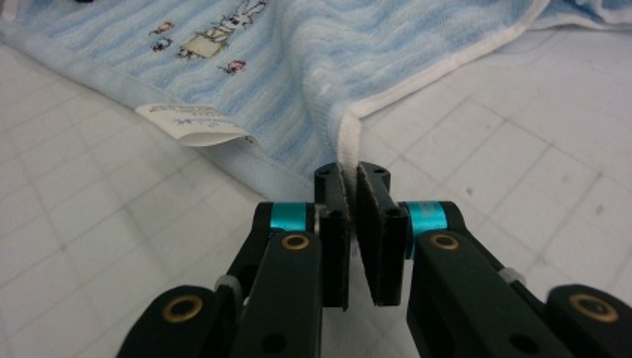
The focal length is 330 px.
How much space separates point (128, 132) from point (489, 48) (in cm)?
18.0

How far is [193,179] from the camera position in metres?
0.130

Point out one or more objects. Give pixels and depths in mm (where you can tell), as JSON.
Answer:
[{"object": "white label", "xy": [196, 124]}, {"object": "towel", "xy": [358, 67], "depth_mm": 155}]

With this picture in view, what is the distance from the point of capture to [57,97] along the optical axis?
0.162 m

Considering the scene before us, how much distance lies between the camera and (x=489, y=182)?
0.123 m

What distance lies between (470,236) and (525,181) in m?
0.066

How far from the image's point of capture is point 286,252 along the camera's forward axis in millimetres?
64

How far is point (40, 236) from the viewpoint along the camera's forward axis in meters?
0.120

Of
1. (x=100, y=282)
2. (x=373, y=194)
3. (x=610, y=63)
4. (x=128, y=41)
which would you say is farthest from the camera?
(x=128, y=41)

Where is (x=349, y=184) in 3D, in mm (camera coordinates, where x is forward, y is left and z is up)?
(101, -11, -2)

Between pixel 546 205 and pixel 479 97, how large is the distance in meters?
0.057

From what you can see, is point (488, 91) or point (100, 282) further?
point (488, 91)

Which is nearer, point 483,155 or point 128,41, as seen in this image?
point 483,155

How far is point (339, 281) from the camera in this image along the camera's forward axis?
7.8cm

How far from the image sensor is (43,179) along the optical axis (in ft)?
0.440

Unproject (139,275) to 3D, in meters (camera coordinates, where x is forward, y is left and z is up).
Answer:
(0.110, 0.060, -0.033)

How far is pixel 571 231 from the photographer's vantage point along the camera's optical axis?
4.37 inches
